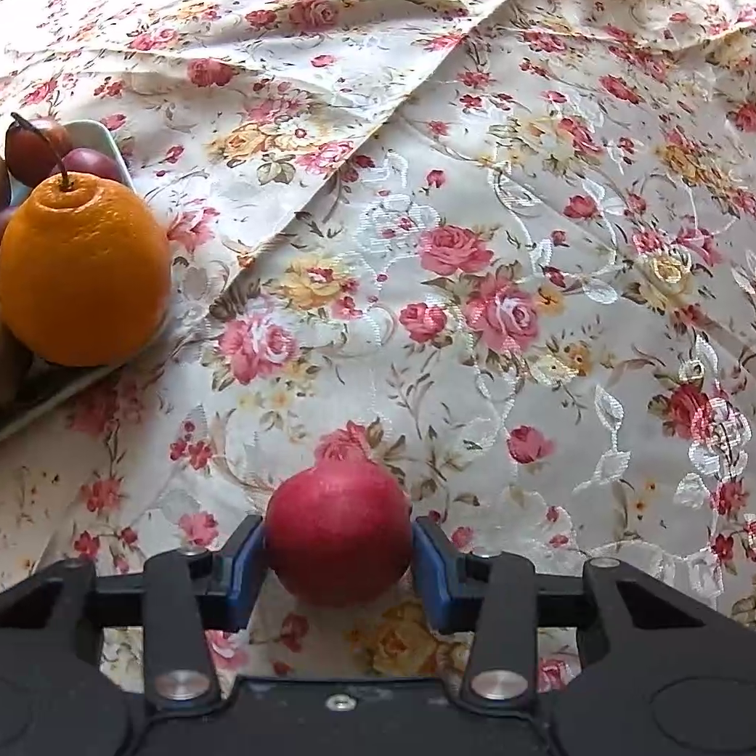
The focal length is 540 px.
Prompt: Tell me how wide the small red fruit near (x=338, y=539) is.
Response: 37 millimeters

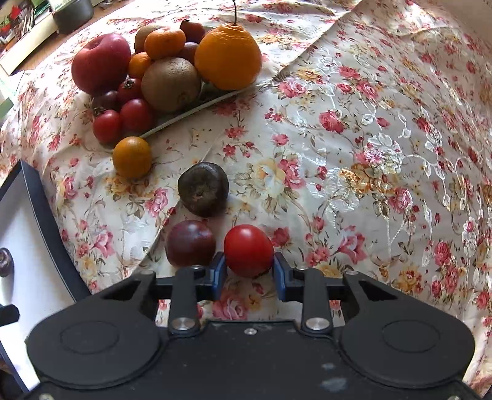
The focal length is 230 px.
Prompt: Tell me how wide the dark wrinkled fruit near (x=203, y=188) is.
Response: 39 millimeters

